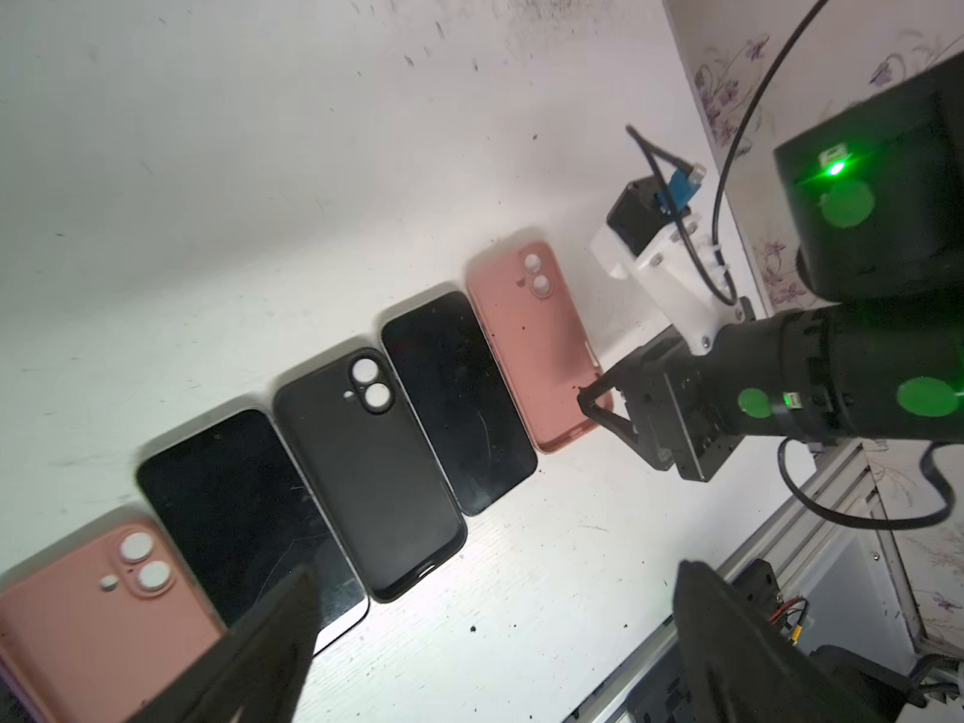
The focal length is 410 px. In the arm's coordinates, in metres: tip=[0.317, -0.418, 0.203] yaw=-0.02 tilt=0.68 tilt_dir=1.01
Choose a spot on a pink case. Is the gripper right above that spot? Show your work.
Pink case: pixel (536, 332)
Going straight down, the gripper lands at: (385, 465)
Error right in the image ≈ 0.118 m
Error up in the image ≈ 0.092 m
Image right, in the arm's axes = (cos(yaw), sin(yaw)) = (cos(-0.02), sin(-0.02)) = (1.000, -0.020)
Image up, in the arm's axes = (-sin(yaw), cos(yaw)) = (0.020, 1.000)
Move = error right · image right + error up · image up = 0.118 · (1.000, -0.020) + 0.092 · (0.020, 1.000) = (0.120, 0.090) m
Goal = tip + move = (0.317, -0.418) + (0.120, 0.090) = (0.437, -0.328) m
Length of the move = √(0.120² + 0.090²) = 0.150 m
Lined up (within 0.02 m)? 0.150 ≥ 0.02, so no
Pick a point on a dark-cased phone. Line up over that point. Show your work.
Dark-cased phone: pixel (435, 344)
Going straight down, the gripper lands at: (385, 465)
Error right in the image ≈ 0.033 m
Error up in the image ≈ 0.079 m
Image right, in the arm's axes = (cos(yaw), sin(yaw)) = (cos(-0.02), sin(-0.02)) = (1.000, -0.020)
Image up, in the arm's axes = (-sin(yaw), cos(yaw)) = (0.020, 1.000)
Move = error right · image right + error up · image up = 0.033 · (1.000, -0.020) + 0.079 · (0.020, 1.000) = (0.035, 0.078) m
Goal = tip + move = (0.317, -0.418) + (0.035, 0.078) = (0.352, -0.340) m
Length of the move = √(0.035² + 0.078²) = 0.085 m
Lined up already (within 0.02 m)? 0.085 ≥ 0.02, so no
